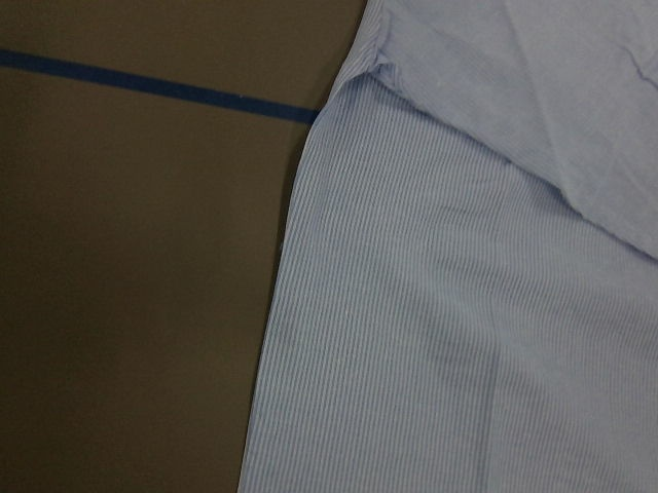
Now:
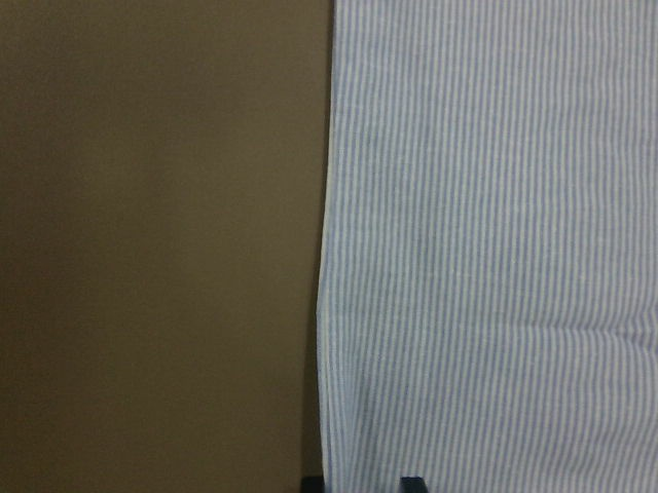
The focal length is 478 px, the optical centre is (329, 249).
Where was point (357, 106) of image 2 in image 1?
[261, 445]
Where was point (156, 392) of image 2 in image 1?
out of view
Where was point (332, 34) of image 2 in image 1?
[251, 389]
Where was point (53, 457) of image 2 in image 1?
out of view
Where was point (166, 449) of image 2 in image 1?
out of view
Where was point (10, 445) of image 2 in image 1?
out of view
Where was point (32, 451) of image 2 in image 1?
out of view
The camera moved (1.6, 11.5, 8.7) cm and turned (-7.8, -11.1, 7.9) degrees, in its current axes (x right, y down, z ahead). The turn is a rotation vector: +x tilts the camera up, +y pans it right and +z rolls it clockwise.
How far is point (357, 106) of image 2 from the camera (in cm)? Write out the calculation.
Match in image 1: (261, 445)
Lens distortion: small
Without the rotation = (261, 445) rotated by (7.8, 11.1, -7.9) degrees = (377, 373)
Disparity in y = 373 - 106 = 267 px
Pixels from centre = 373 - 249 = 124 px
Depth = (focal length · move down - pixels from centre · move ahead) / disparity = (478 · 11.5 - 124 · 8.7) / 267 = (5497 - 1078.8) / 267 = 4418.2 / 267 = 16.5 cm
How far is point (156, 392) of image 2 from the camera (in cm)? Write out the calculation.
Match in image 1: out of view, so can't triangulate
Depth ≈ 16.2 cm
